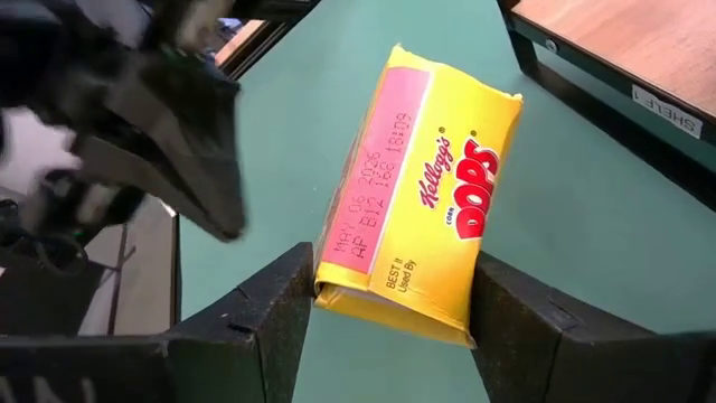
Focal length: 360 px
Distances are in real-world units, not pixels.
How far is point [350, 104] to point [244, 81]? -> The 3D distance between point [350, 104] and point [244, 81] comes to 18.1 cm.
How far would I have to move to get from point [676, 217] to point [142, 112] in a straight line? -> The distance separating point [676, 217] and point [142, 112] is roughly 21.8 cm.
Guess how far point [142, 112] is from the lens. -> Along the camera's viewing axis, point [142, 112] is 15.2 cm out.
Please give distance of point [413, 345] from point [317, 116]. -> In the real scene, point [413, 345] and point [317, 116] are separated by 19.3 cm, point to point.
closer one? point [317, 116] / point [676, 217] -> From the camera's viewpoint, the closer of point [317, 116] and point [676, 217] is point [676, 217].
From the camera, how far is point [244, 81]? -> The depth at point [244, 81] is 40.6 cm.
